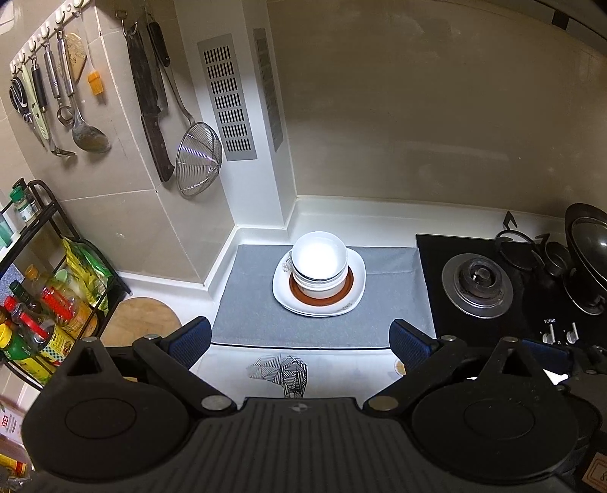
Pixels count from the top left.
[request] Tell me whether pixel column 181, row 208 is closer to the camera than pixel column 113, row 377.
[reply] No.
[request] Which is nearer to us in this shot, the grey mat near column 250, row 314 or the spot near column 342, row 371?
[reply] The spot near column 342, row 371.
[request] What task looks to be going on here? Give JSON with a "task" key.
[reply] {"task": "handling or stacking dishes on a kitchen counter"}
[request] How far away from the viewer does the white square-ish plate near column 355, row 273 sit? Use cm. No need to be exact.
[reply] About 69 centimeters.
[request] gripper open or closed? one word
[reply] Open
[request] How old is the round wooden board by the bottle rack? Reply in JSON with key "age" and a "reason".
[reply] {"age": null, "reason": "can't tell age from a photo"}
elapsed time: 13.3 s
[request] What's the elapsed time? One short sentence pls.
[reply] The elapsed time is 13.3 s.
